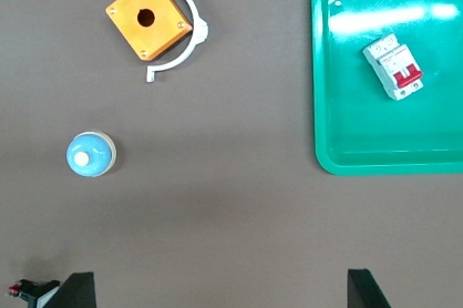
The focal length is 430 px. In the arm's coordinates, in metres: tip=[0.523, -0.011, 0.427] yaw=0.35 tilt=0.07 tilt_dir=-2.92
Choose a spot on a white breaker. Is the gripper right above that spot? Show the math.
White breaker: pixel (391, 59)
Where the gripper would land: (261, 132)
Gap right in the image ≈ 0.157 m
Gap up in the image ≈ 0.095 m
Image right, in the arm's axes = (cos(yaw), sin(yaw)) = (cos(0.35), sin(0.35)) = (0.939, 0.343)
Image up, in the arm's axes = (-sin(yaw), cos(yaw)) = (-0.343, 0.939)
Move = gap right × image right + gap up × image up = 0.157 × (0.939, 0.343) + 0.095 × (-0.343, 0.939) = (0.115, 0.143) m
Target = tip + move = (0.523, -0.011) + (0.115, 0.143) = (0.638, 0.132) m
Distance to move = √(0.115² + 0.143²) = 0.184 m
Lined up (within 0.02 m)? 0.184 ≥ 0.02, so no
